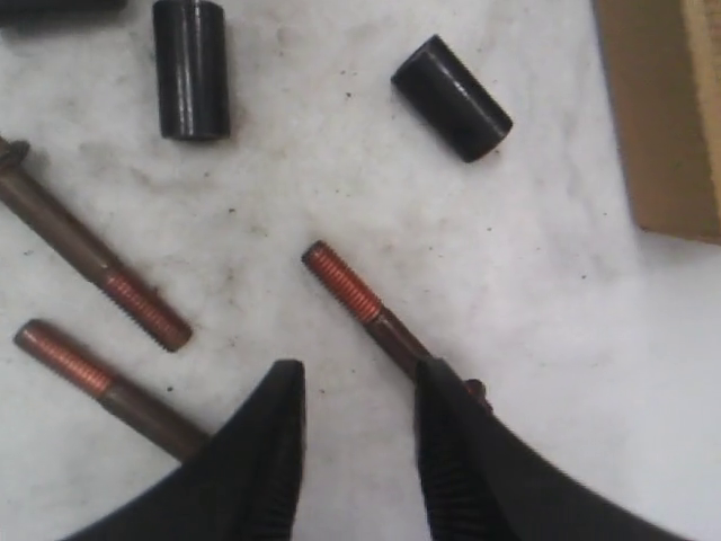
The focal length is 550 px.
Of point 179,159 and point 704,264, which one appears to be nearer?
point 179,159

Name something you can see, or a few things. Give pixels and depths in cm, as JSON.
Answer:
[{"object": "bolt", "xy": [362, 298], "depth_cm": 15.9}]

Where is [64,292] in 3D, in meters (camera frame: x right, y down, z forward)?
(-0.081, 0.013, 0.152)

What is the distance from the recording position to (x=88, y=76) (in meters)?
0.148

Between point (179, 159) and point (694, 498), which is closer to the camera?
point (179, 159)

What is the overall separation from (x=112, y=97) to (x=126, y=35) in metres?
0.017

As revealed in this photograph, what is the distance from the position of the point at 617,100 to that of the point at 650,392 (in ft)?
0.323

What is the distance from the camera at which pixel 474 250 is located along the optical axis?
0.566 ft

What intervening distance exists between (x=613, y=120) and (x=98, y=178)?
155mm

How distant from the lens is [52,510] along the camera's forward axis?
6.19 inches

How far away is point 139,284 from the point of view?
0.149 metres

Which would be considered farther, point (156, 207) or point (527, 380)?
point (527, 380)

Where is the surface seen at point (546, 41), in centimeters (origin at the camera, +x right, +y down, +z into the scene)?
(5.7, -6.2, 17.0)

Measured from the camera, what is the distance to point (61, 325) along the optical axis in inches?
6.02

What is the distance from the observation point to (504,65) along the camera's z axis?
168mm

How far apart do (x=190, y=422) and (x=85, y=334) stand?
3.8cm

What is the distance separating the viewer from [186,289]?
158 mm

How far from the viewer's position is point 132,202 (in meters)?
0.153
